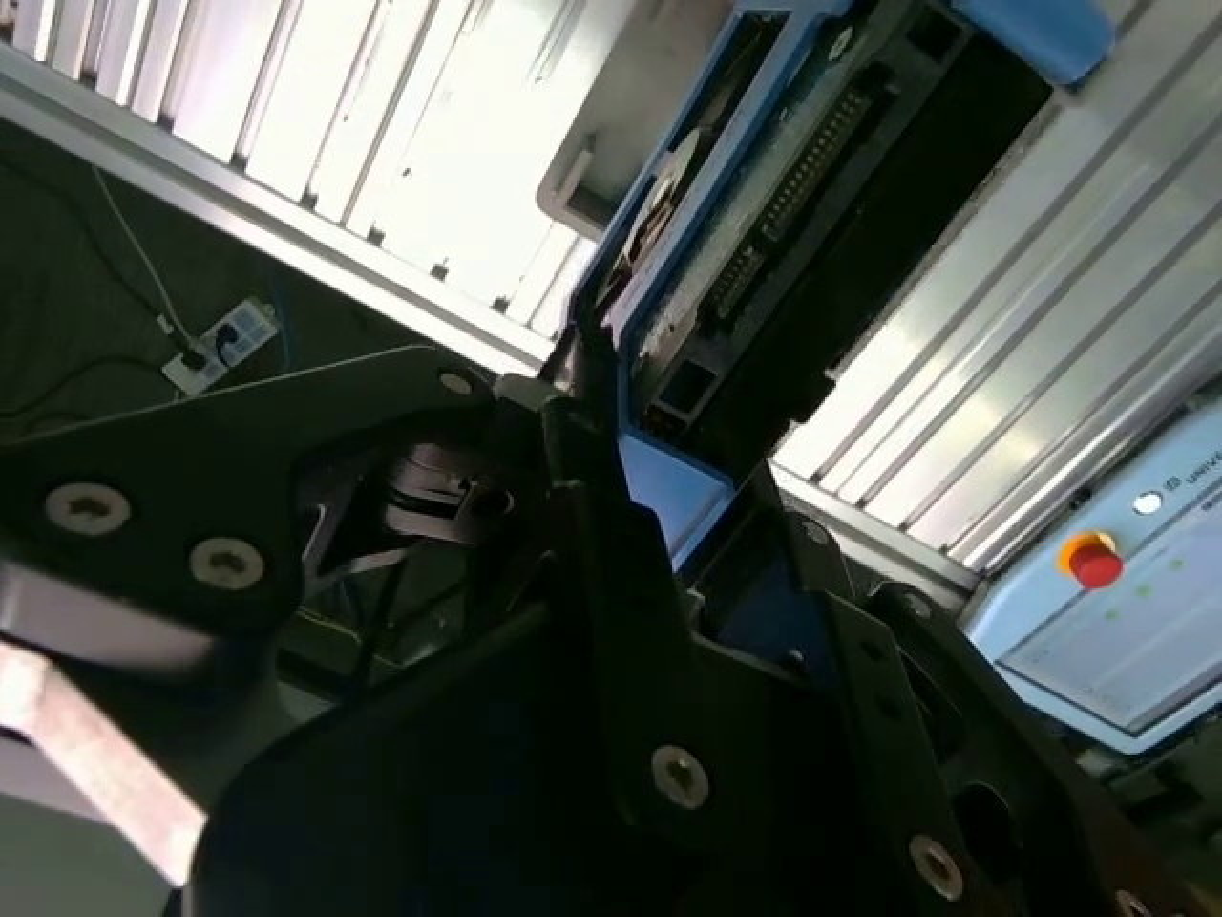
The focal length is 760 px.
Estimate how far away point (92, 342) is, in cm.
132.6
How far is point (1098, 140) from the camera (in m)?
0.400
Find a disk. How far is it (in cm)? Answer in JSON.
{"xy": [800, 211], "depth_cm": 10.3}
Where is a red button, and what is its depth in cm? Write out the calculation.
Pixel: (1091, 558)
Endpoints: (1075, 549), (1113, 580)
Apparent size = √((1113 − 1075)² + (580 − 549)²) = 49 px
Real size ≈ 3.0 cm
Depth = focal length × real size ÷ apparent size = 760 × 3.0 ÷ 49 = 46.5 cm
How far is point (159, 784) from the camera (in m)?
0.058
